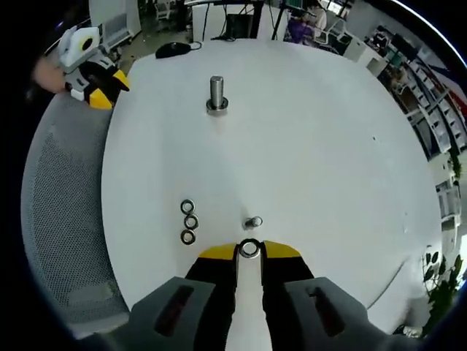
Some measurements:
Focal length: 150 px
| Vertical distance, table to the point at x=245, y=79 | 0 cm |
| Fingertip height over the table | 6 cm |
